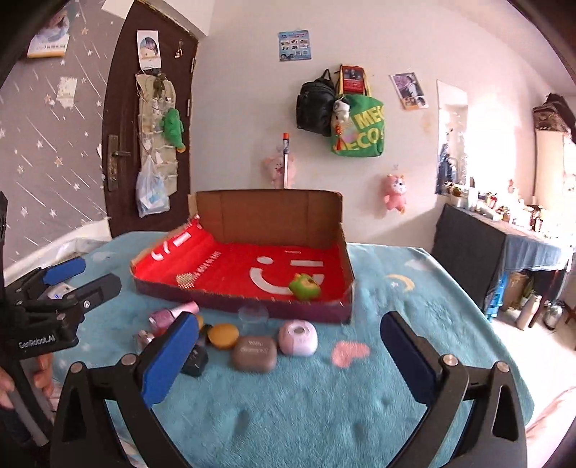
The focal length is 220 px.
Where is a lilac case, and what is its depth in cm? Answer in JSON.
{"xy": [298, 337], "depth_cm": 23.3}
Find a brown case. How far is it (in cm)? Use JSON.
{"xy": [254, 354], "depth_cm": 21.6}
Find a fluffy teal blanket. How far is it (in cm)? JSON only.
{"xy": [414, 288], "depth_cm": 35.8}
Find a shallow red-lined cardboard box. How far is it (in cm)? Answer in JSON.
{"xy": [252, 302], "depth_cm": 27.5}
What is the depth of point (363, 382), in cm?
19.3
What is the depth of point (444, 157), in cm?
115.4
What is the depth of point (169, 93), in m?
0.904
